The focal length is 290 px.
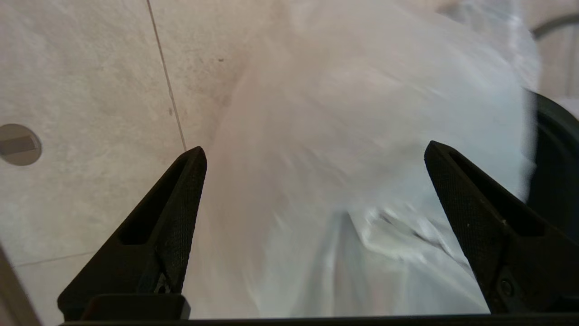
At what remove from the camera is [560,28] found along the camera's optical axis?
43.1cm

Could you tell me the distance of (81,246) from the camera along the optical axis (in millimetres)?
456

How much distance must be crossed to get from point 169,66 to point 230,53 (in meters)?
0.084

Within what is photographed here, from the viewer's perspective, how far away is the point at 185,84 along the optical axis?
1.329 feet

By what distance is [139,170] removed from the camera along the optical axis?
432mm

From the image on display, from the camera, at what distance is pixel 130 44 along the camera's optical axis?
38.3cm

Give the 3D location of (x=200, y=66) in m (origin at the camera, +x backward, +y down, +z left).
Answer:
(-0.401, -0.137, 0.121)

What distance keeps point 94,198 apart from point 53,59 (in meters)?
0.195

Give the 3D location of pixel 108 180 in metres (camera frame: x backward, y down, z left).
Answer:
(-0.431, 0.020, 0.265)

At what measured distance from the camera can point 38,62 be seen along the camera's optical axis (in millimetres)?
376

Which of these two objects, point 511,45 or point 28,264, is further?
point 28,264

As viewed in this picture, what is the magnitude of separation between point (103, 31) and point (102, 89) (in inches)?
2.86

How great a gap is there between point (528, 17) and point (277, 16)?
35.9 cm

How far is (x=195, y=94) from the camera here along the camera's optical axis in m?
0.410

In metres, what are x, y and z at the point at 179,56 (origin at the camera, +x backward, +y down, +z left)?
(-0.394, -0.148, 0.146)

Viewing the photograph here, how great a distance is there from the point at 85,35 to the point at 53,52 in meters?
0.047

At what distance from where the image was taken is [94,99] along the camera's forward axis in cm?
39.7

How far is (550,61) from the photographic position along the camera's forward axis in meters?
0.444

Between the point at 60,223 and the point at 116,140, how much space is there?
161 millimetres
